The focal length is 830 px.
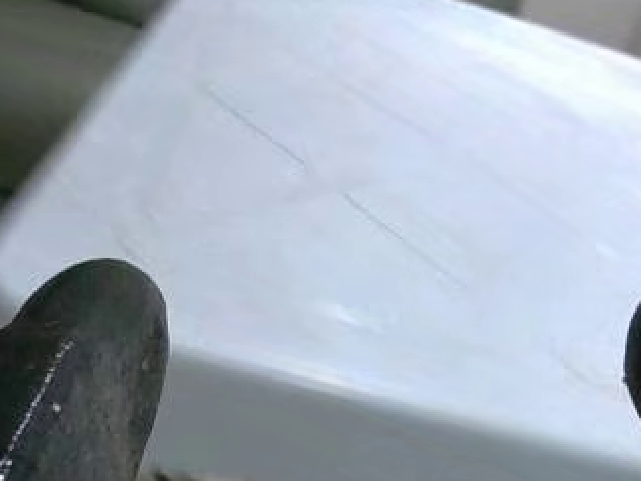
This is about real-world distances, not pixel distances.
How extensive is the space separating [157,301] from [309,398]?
0.411 ft

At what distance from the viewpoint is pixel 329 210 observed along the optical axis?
0.329 meters

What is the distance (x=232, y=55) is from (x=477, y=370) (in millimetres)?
287

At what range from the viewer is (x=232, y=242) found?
0.918 feet

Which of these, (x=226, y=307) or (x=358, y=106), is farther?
(x=358, y=106)

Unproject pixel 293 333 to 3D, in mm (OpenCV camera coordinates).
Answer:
(-8, 28, 241)

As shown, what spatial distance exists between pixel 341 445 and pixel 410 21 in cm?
57.0

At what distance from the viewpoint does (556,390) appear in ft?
0.845

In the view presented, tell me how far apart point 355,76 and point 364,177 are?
16.8 cm

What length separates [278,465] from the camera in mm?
227

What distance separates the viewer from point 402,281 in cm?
29.3

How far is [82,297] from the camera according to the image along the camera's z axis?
89 mm

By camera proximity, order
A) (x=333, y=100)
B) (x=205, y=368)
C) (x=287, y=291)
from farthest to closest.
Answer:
(x=333, y=100) → (x=287, y=291) → (x=205, y=368)

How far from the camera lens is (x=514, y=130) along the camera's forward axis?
518 millimetres

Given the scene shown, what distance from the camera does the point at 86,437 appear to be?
74 millimetres

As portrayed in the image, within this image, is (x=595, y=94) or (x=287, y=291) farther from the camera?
(x=595, y=94)

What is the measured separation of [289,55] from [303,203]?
21.5 cm

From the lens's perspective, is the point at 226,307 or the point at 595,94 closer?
the point at 226,307

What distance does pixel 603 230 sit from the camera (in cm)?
40.3

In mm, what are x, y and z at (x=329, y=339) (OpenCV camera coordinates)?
(3, 30, 245)

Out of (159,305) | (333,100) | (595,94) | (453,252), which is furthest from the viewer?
(595,94)

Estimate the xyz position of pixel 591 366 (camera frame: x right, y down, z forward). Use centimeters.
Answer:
(9.2, 4.3, 27.7)

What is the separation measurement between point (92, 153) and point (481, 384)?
0.166 meters
